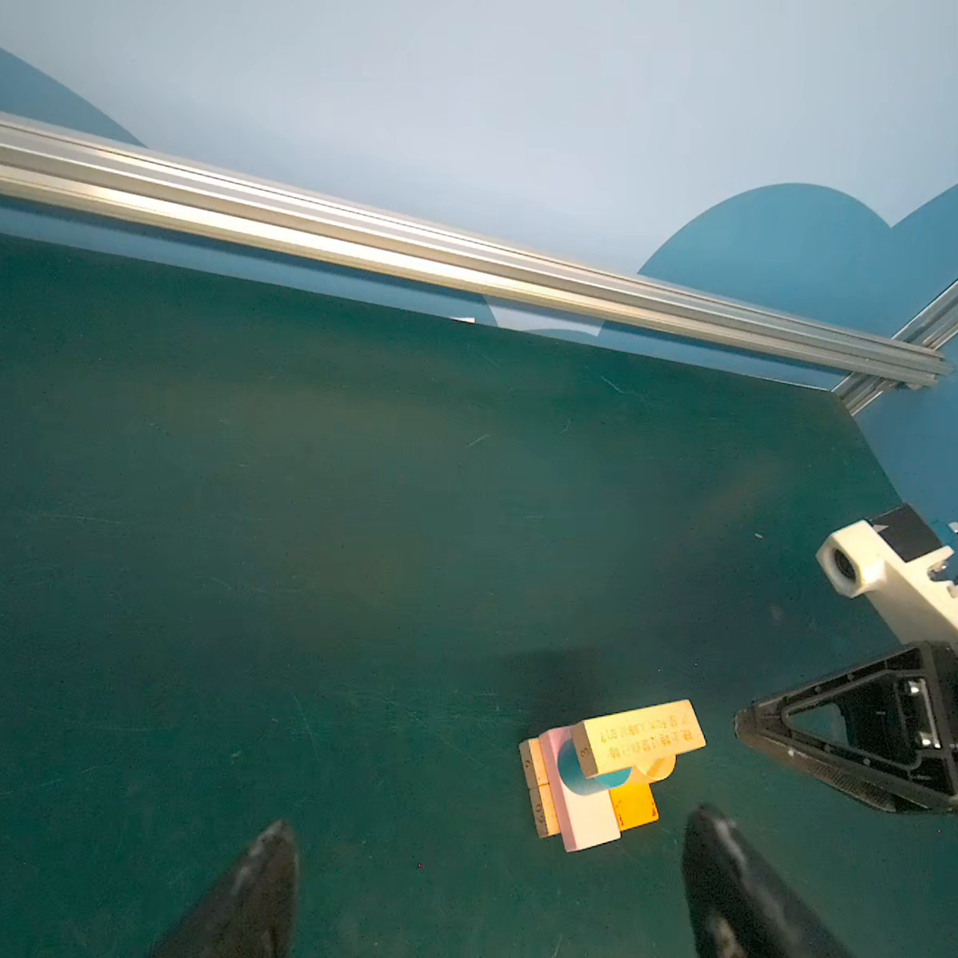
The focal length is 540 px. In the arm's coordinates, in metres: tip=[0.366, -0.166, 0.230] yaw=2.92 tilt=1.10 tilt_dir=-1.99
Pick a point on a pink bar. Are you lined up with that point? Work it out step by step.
Pink bar: at (587, 821)
Going straight down, the gripper lands at: (321, 881)
Error right in the image ≈ 0.134 m
Error up in the image ≈ 0.026 m
Image right, in the arm's axes = (cos(yaw), sin(yaw)) = (cos(2.92), sin(2.92)) = (-0.976, 0.220)
Image up, in the arm's axes = (-sin(yaw), cos(yaw)) = (-0.220, -0.976)
Move = error right · image right + error up · image up = 0.134 · (-0.976, 0.220) + 0.026 · (-0.220, -0.976) = (-0.137, 0.004) m
Target = tip + move = (0.366, -0.166) + (-0.137, 0.004) = (0.229, -0.162) m
Length of the move = √((-0.137)² + 0.004²) = 0.137 m
Lined up (within 0.02 m)? 0.137 ≥ 0.02, so no
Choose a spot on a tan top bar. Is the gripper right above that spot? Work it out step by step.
Tan top bar: at (641, 735)
Going straight down, the gripper lands at: (321, 881)
Error right in the image ≈ 0.148 m
Error up in the image ≈ 0.060 m
Image right, in the arm's axes = (cos(yaw), sin(yaw)) = (cos(2.92), sin(2.92)) = (-0.976, 0.220)
Image up, in the arm's axes = (-sin(yaw), cos(yaw)) = (-0.220, -0.976)
Move = error right · image right + error up · image up = 0.148 · (-0.976, 0.220) + 0.060 · (-0.220, -0.976) = (-0.158, -0.026) m
Target = tip + move = (0.366, -0.166) + (-0.158, -0.026) = (0.208, -0.192) m
Length of the move = √((-0.158)² + (-0.026)²) = 0.160 m
Lined up (within 0.02 m)? 0.160 ≥ 0.02, so no
